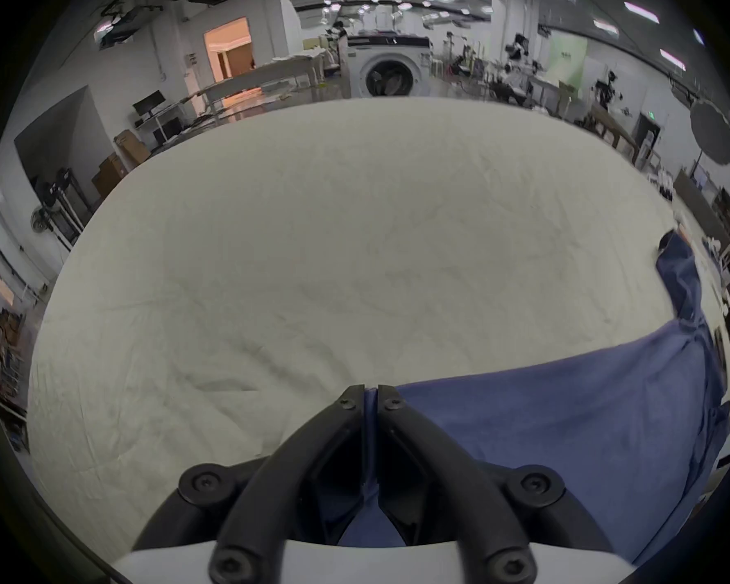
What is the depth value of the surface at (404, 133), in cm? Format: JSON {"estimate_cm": 31.9}
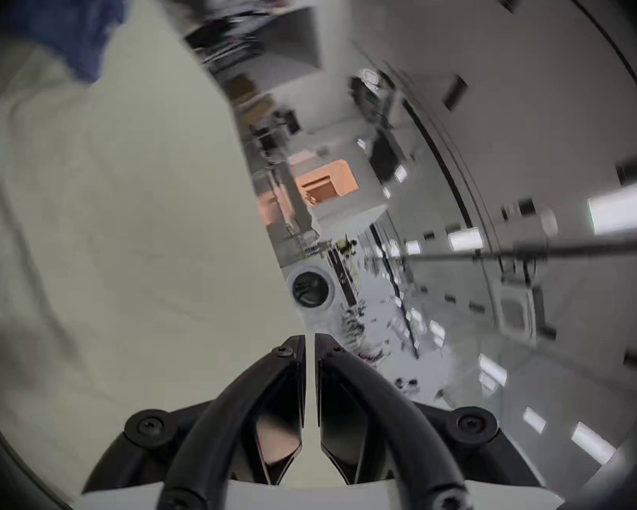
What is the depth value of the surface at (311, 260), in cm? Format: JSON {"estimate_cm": 205.4}
